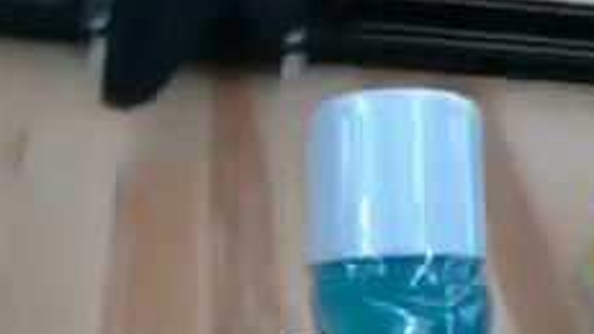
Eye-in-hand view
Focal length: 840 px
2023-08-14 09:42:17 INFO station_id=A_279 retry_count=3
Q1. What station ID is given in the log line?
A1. The station ID is A_279.

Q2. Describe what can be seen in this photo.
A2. A teal container with a smooth white cap is partly in view on a wooden surface with light and darker brown bands. Along the top there is a long black object, with a dark blurry shape in front of it at the upper left.

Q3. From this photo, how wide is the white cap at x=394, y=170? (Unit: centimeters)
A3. 2.1

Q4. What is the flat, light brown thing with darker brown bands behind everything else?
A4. A wooden surface

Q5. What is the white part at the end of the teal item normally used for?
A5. It is normally used to close or cover the container.

